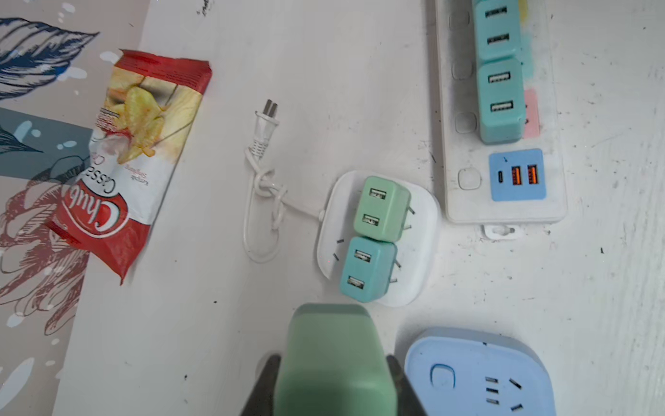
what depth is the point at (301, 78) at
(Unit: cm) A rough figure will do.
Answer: 36 cm
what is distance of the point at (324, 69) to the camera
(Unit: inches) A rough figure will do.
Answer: 14 in
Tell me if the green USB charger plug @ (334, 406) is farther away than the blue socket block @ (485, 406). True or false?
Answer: false
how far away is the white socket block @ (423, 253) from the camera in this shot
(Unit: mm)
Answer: 257 mm
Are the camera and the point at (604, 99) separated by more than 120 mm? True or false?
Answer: true
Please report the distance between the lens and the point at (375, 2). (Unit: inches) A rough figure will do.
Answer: 13 in
